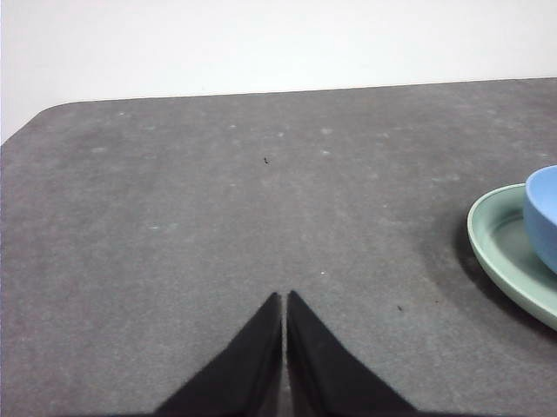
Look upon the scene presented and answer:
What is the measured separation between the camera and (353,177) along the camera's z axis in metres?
0.438

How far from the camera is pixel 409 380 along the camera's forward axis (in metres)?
0.229

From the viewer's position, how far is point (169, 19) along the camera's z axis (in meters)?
0.617

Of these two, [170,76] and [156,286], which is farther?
[170,76]

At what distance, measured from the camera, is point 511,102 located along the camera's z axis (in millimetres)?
642

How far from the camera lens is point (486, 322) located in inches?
10.44

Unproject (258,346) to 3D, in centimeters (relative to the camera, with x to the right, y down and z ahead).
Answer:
(-0.6, 3.1, 8.8)

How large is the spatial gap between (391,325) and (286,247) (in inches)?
4.28

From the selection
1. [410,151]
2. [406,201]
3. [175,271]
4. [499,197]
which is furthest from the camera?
[410,151]

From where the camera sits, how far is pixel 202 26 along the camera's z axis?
2.064ft

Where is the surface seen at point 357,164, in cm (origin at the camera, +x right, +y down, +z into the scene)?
(8.5, -5.2, 46.5)

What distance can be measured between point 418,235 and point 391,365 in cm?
14.0

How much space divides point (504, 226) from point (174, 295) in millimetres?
284

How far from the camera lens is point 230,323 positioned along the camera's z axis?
26.6cm

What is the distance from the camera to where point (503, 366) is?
0.237 meters

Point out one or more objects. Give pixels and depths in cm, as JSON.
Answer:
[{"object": "blue bowl", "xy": [544, 213], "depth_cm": 26.6}, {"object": "green plate", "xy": [500, 244], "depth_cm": 33.2}]

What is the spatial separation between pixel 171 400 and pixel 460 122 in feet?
1.939

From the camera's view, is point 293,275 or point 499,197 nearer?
point 293,275
